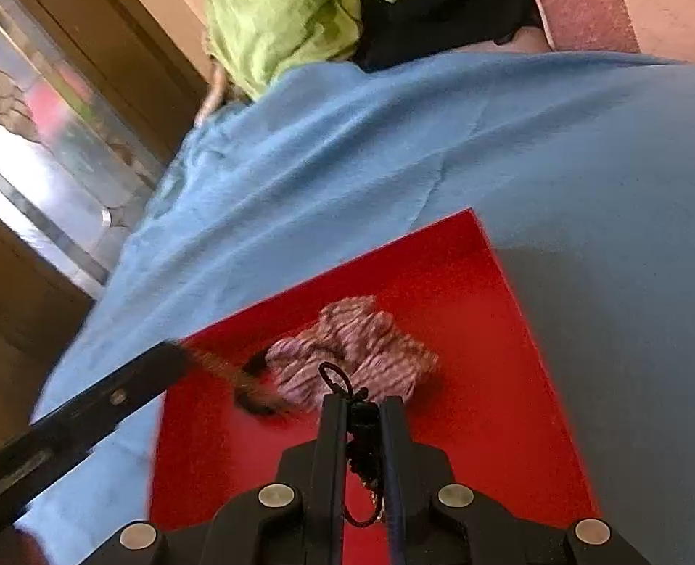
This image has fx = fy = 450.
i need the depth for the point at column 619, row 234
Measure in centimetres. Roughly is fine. 23
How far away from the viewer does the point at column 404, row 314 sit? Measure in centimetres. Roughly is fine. 27
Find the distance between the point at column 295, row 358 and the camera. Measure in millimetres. 249
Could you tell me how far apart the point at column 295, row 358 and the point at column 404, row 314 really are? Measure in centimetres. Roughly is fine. 7
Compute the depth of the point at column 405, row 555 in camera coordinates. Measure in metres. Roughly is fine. 0.07
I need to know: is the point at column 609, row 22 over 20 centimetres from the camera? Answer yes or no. Yes.
